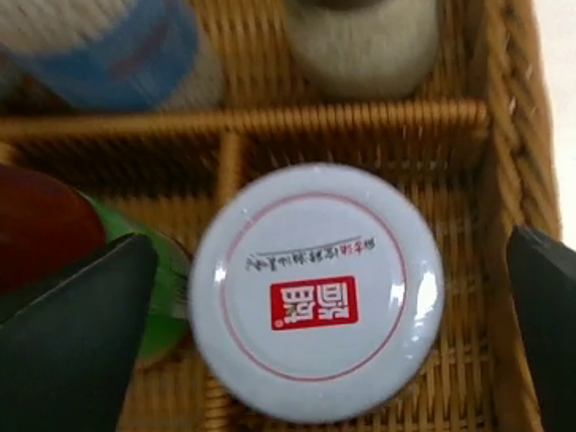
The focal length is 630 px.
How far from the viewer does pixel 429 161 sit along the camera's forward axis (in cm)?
23.2

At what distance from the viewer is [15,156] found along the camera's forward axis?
229 millimetres

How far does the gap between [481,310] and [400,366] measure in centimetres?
9.9

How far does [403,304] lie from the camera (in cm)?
14.5

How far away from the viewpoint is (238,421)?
0.207 metres

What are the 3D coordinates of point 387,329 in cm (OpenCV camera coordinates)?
(2.3, 2.6, 14.4)

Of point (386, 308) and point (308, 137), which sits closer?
point (386, 308)

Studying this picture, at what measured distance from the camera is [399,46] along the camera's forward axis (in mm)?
215

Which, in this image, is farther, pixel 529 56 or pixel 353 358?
pixel 529 56

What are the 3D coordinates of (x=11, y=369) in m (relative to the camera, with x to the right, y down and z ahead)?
(-0.038, 0.021, 0.093)

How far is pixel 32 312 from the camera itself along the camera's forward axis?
0.330 ft

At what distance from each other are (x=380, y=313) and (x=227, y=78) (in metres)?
0.162

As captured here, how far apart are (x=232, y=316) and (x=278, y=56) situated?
154 mm

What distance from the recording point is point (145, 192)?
0.265m

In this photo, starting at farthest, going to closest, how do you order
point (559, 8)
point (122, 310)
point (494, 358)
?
point (559, 8)
point (494, 358)
point (122, 310)

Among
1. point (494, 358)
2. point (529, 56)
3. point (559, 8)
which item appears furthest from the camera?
point (559, 8)

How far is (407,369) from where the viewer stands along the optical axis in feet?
0.471

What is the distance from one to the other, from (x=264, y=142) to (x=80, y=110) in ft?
0.217

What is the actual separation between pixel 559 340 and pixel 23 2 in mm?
151

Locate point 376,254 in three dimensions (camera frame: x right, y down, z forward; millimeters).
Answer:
(21, 9, 148)

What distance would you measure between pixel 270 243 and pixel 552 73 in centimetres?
17.2

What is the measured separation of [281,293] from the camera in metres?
0.151

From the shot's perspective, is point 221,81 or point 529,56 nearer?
point 529,56
